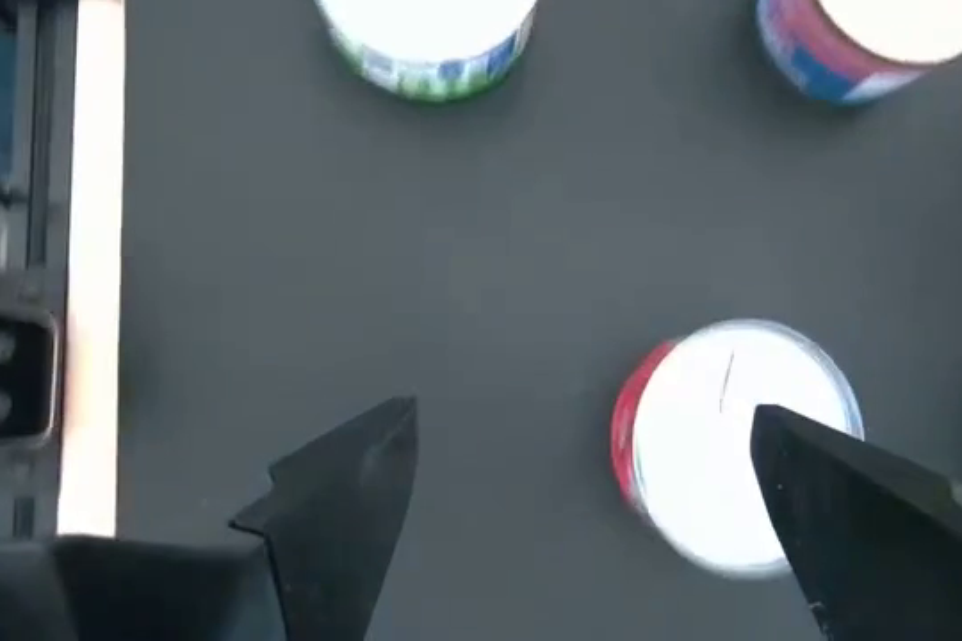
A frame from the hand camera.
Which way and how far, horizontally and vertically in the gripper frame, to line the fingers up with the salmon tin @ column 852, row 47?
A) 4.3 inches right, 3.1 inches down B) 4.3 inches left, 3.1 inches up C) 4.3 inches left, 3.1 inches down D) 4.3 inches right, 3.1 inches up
D)

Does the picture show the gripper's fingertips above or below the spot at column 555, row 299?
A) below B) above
A)

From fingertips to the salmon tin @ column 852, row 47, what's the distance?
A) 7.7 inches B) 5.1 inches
A)

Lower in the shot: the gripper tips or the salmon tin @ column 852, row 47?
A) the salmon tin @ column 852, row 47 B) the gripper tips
B)

